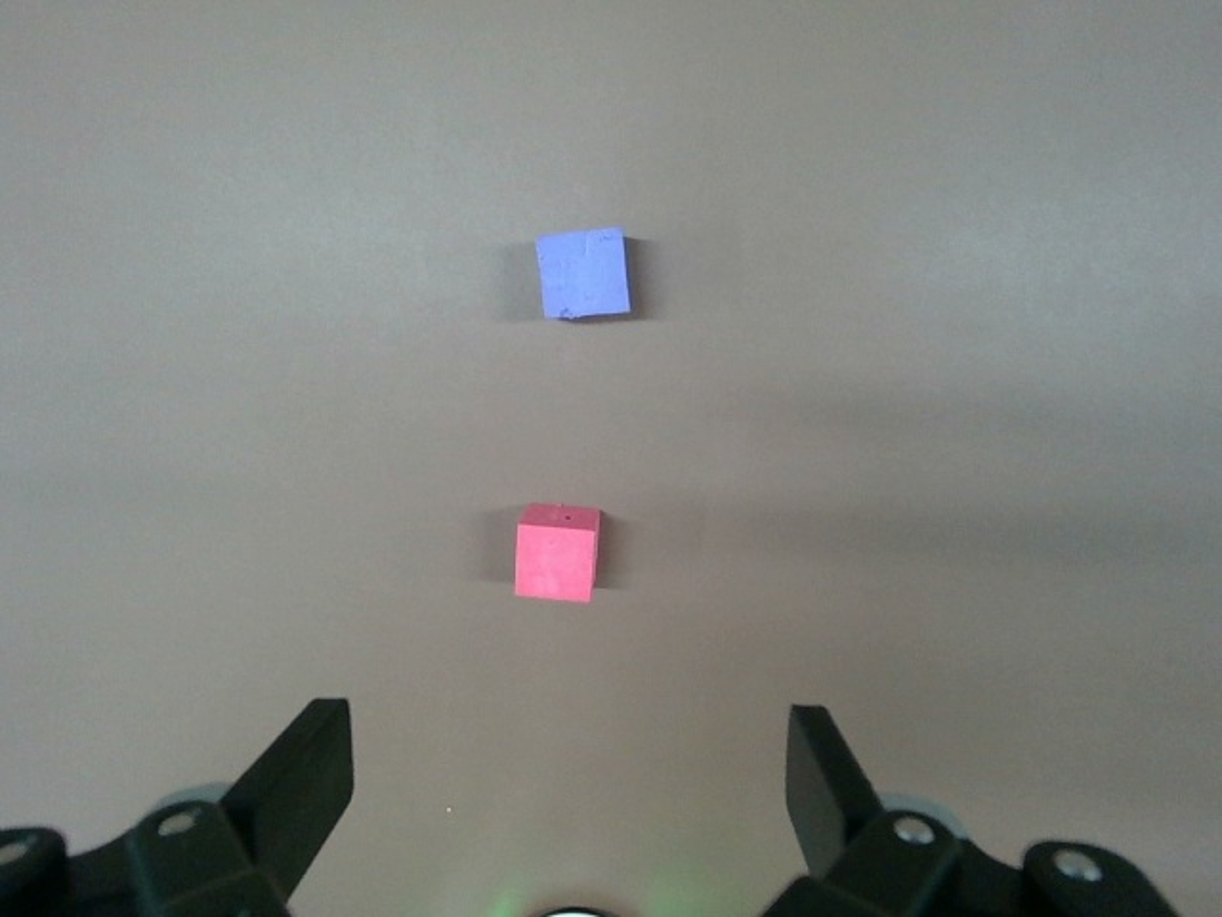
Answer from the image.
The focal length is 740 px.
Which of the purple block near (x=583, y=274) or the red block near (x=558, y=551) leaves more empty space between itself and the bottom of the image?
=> the purple block
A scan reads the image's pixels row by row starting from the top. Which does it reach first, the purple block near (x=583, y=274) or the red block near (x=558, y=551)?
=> the purple block
